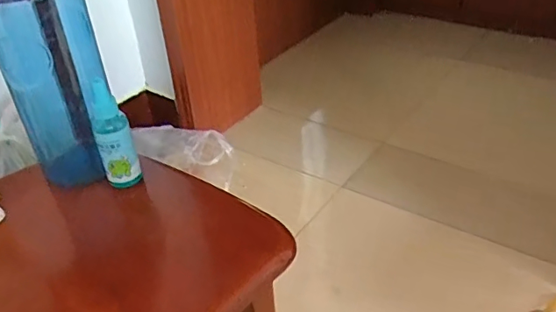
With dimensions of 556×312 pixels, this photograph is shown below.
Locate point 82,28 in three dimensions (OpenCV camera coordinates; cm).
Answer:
(-22.2, -14.5, 59.1)

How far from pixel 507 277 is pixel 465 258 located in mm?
83

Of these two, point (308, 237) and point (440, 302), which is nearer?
point (440, 302)

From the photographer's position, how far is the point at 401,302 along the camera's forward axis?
1.014 meters

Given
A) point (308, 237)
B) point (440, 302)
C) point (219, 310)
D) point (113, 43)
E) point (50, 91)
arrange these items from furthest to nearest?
point (113, 43)
point (308, 237)
point (440, 302)
point (50, 91)
point (219, 310)

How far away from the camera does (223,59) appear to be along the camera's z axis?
4.464 feet

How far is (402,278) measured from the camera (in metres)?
1.048

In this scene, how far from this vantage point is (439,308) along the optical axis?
996 millimetres

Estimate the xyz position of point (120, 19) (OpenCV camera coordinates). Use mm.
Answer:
(-393, -341, 1298)

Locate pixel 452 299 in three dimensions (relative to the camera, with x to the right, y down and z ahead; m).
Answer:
(0.339, 0.278, 1.006)

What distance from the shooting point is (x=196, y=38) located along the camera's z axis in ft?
4.174

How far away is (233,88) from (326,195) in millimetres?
398

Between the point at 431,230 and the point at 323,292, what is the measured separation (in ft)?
0.927

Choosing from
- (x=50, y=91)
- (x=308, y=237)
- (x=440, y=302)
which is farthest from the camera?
(x=308, y=237)

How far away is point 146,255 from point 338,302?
556 millimetres

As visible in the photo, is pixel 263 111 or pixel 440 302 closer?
pixel 440 302

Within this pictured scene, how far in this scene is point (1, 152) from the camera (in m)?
0.909

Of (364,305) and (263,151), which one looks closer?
(364,305)

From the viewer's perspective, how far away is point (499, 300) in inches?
38.77

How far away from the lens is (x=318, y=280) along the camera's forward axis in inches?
40.29

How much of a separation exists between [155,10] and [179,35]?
0.078 m

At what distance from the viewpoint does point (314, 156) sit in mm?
1654

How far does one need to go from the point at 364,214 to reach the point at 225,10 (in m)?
0.605
